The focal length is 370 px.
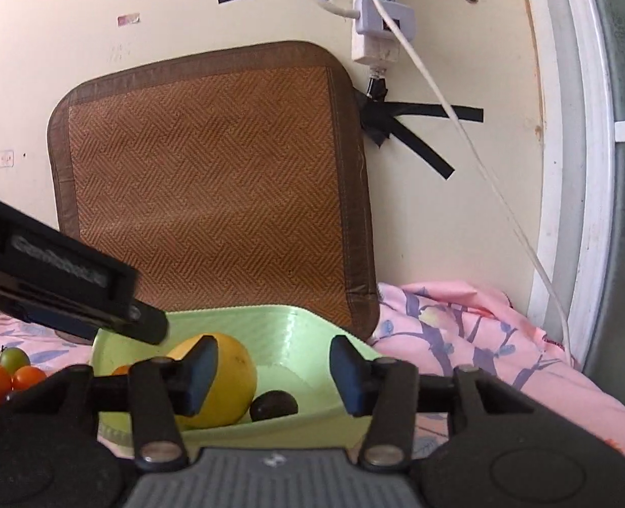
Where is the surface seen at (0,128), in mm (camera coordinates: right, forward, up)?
(-441, 382, 184)

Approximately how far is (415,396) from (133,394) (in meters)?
0.06

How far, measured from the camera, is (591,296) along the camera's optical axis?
35.8cm

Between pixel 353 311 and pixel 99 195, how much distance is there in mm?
331

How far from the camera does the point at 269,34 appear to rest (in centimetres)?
39.3

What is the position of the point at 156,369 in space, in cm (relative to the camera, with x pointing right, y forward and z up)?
(-3.8, 8.5, -2.9)

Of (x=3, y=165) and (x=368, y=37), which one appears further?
(x=3, y=165)

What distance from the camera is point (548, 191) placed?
436 mm

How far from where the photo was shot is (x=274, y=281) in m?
0.42

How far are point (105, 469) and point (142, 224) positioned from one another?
40.2 centimetres

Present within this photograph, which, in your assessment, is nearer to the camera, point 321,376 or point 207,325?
point 321,376

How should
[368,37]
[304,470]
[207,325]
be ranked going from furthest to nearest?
1. [368,37]
2. [207,325]
3. [304,470]

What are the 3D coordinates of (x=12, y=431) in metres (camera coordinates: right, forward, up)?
(-0.054, 0.047, -0.033)

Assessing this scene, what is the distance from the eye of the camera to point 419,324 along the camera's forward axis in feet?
1.23

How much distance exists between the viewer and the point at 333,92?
39.3 centimetres

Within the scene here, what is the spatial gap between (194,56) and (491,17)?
39.9 cm

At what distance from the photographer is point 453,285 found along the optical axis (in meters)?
0.43

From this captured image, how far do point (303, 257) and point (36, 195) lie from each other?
0.37 meters

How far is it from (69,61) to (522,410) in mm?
557

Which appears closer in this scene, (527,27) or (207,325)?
(207,325)

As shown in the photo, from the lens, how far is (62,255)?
9.6cm

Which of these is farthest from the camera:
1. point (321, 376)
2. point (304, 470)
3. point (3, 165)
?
point (3, 165)

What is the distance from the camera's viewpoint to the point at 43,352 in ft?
0.96
